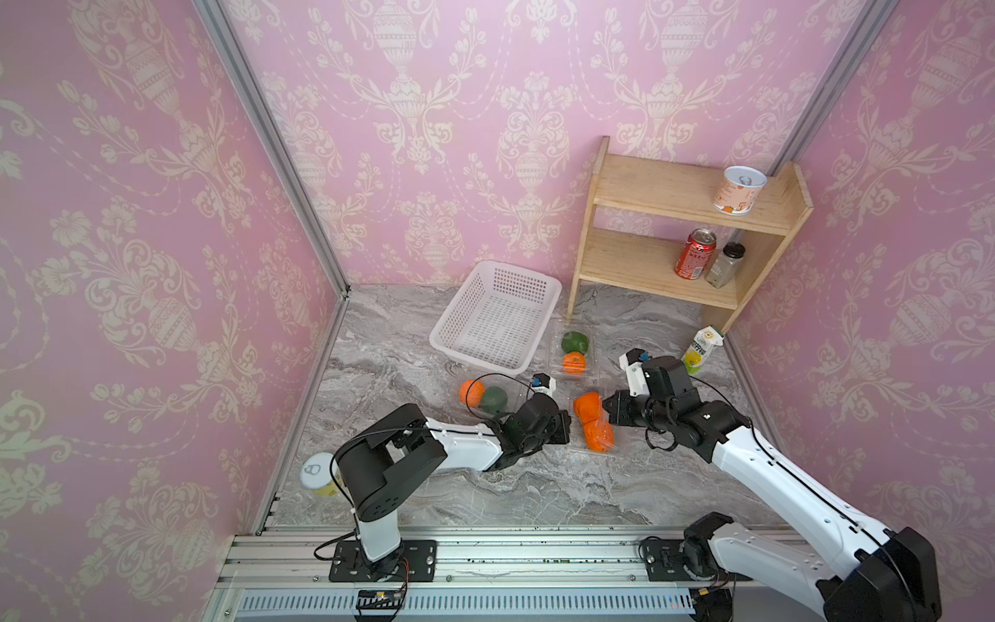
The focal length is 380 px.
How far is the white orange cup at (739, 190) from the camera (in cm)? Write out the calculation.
True size ≈ 10.6 cm
Endpoints: (727, 214), (751, 165)
Apparent size = √((751 - 727)² + (214 - 165)²) = 55 px
Depth = focal length · true size / apparent size = 380 · 10.6 / 55 = 73.2 cm
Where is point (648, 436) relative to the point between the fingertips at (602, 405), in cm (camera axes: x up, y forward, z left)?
-3.4, -11.0, -5.5
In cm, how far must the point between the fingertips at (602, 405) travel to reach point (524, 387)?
17.2
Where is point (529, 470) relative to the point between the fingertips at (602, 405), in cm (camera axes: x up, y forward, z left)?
-15.9, 5.1, 15.3
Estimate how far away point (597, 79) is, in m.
0.799
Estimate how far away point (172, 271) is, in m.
0.644
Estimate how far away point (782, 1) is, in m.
0.703
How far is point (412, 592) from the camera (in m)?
0.738
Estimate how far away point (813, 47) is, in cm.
74.9
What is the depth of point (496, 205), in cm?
103.7
